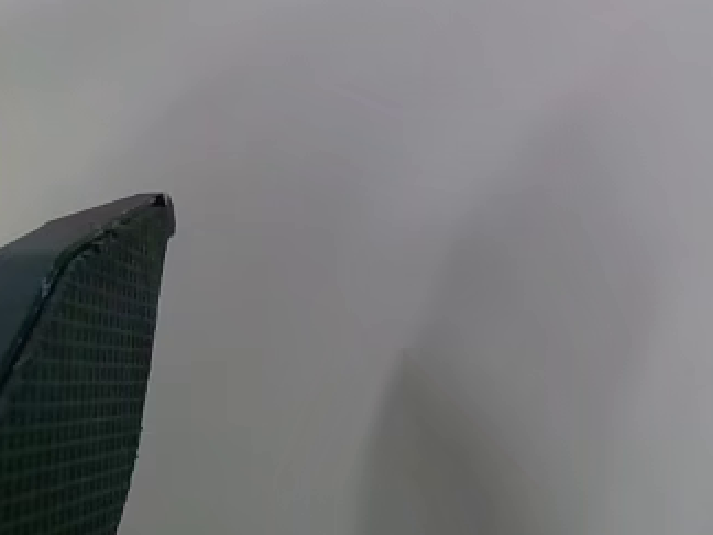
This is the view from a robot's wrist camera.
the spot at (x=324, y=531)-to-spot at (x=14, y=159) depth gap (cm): 4
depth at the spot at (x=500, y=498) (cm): 13
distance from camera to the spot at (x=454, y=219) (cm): 15
